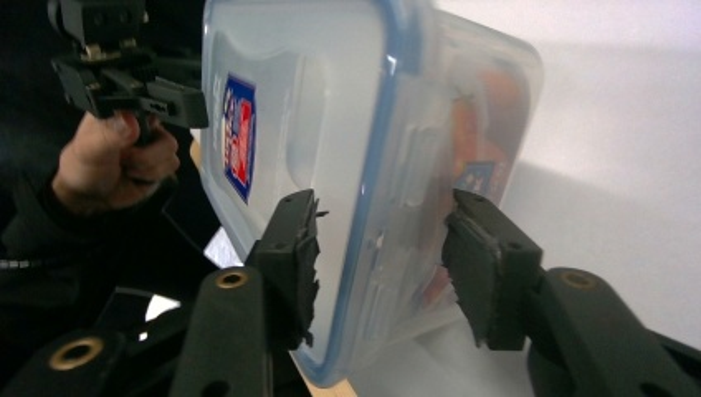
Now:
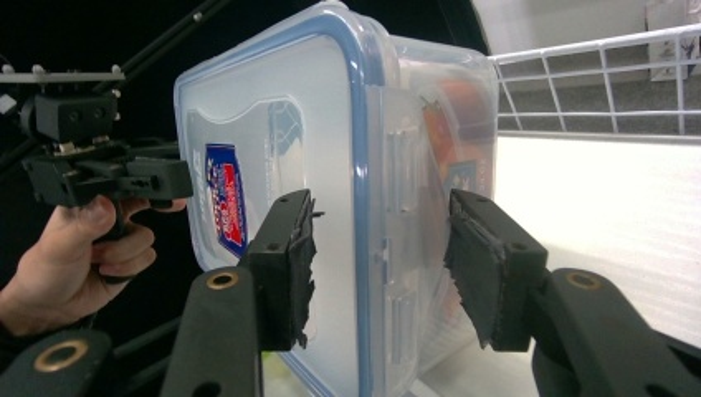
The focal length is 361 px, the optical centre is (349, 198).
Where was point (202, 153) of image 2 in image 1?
moved
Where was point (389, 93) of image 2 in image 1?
moved
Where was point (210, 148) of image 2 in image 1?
moved
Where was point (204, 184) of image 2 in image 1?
moved
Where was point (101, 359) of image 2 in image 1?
on the gripper
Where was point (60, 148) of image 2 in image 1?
moved
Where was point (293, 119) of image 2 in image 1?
moved
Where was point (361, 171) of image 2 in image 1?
moved
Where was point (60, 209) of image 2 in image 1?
moved
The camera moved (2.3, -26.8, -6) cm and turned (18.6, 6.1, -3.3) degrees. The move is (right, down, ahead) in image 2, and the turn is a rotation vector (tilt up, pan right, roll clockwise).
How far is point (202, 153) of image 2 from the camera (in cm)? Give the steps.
In image 1: it moved, so can't triangulate
Depth by eye: about 24.2 cm
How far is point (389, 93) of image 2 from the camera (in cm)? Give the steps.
In image 1: it moved, so can't triangulate
Depth by eye: about 9.2 cm
